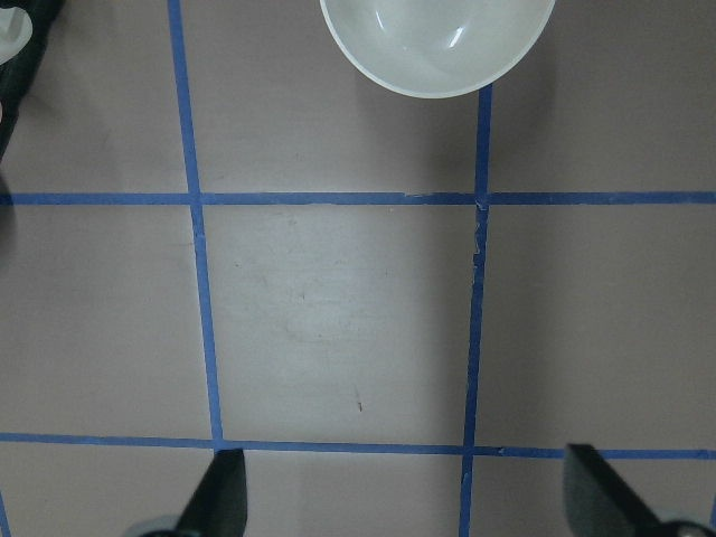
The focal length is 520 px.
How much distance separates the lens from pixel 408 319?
45.4 centimetres

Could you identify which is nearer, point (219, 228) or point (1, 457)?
point (219, 228)

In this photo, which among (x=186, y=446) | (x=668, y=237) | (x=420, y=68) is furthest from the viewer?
(x=186, y=446)

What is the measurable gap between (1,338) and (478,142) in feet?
1.514

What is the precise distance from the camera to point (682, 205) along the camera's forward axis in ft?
1.364

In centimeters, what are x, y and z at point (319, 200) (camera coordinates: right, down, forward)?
(-3.4, -5.8, 42.9)

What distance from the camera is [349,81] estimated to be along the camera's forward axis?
40.4 cm

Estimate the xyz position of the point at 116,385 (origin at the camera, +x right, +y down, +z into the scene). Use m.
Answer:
(-0.229, 0.108, 0.486)

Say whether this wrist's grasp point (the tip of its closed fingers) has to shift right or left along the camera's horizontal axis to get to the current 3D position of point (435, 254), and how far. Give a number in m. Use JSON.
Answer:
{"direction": "right", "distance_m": 0.051}

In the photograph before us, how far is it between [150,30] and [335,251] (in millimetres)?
223

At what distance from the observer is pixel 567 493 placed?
142 millimetres

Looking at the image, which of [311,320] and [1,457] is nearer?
[311,320]

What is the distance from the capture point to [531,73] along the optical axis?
0.395 meters

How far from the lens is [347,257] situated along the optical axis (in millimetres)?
441

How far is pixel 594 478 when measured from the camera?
0.124m

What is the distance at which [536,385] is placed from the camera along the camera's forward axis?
0.465m

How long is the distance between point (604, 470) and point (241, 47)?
0.383 m

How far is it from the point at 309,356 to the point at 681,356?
327 millimetres

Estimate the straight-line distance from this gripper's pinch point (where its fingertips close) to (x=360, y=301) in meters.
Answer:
0.293

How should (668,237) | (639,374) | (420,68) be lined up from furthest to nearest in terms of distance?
(639,374), (668,237), (420,68)

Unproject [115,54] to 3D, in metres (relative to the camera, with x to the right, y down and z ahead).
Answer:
(-0.192, -0.170, 0.406)

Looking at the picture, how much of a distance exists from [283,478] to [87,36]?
0.421 m

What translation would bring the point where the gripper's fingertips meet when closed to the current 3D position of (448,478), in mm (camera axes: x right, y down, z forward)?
(71, 141, 335)

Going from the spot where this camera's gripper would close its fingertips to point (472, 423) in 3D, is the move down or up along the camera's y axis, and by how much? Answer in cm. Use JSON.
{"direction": "down", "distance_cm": 8.4}

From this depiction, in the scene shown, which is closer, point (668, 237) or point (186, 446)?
point (668, 237)

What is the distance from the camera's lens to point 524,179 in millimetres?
416

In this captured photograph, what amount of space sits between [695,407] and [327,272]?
0.351 meters
